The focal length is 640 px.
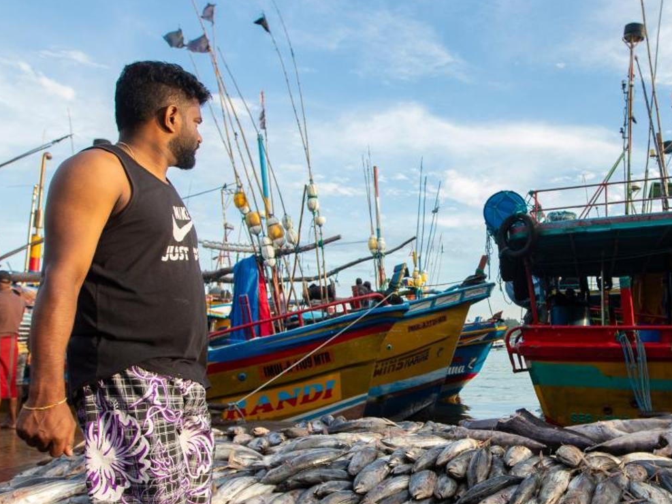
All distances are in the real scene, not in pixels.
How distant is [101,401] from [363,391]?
9.40 metres

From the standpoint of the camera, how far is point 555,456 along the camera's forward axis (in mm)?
4064

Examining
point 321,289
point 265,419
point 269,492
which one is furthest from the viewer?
point 321,289

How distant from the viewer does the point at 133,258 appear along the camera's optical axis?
212 centimetres

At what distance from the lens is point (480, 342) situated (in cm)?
1725

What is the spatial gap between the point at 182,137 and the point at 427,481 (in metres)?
2.49

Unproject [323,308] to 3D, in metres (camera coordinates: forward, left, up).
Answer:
(10.82, 0.14, -0.96)

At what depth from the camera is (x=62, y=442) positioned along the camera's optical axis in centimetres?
204

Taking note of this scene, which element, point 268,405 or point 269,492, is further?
point 268,405

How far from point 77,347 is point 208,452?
524 mm

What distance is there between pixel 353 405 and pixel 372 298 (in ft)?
6.30

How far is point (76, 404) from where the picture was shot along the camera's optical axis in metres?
2.08

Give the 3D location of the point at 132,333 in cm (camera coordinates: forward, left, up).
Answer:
(208, 59, -26)

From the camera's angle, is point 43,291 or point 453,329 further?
point 453,329

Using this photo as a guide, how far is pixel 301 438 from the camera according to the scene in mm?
5393

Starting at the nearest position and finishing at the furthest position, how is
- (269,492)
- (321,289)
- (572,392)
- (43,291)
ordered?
(43,291) → (269,492) → (572,392) → (321,289)

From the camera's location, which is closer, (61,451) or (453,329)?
(61,451)

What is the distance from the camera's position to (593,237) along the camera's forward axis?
9.17 m

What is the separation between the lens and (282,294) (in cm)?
1385

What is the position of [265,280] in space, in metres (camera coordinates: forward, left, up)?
(11.71, 1.15, -0.54)

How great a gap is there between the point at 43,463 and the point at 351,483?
332 centimetres

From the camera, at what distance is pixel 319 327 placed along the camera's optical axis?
10.7 metres

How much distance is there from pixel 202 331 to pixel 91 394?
39 cm
